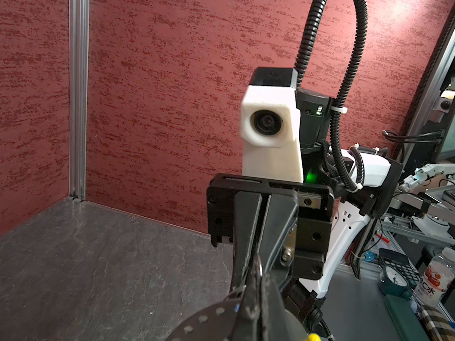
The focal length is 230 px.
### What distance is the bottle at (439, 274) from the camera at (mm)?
approximately 700 millimetres

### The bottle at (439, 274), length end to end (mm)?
approximately 182 millimetres

